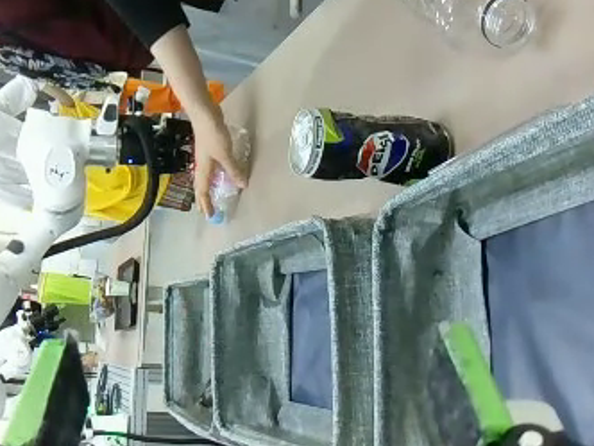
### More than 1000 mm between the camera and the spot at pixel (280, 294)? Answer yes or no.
no

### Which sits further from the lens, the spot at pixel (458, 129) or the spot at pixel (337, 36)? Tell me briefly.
That's the spot at pixel (337, 36).

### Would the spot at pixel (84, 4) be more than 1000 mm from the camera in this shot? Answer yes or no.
yes

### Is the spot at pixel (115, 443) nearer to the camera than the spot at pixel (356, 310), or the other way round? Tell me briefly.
Closer: the spot at pixel (356, 310)

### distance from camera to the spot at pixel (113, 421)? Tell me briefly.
Depth: 2316 mm.

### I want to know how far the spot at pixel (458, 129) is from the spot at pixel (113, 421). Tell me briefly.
I get 2129 mm.

